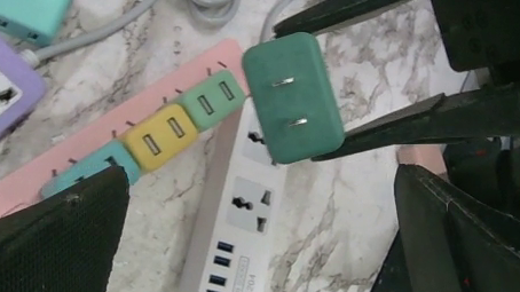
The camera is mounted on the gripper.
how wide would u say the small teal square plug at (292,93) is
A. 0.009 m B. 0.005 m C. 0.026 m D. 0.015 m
C
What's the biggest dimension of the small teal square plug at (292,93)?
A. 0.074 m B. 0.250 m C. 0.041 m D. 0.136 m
C
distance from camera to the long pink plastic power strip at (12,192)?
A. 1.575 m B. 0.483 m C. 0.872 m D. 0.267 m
D
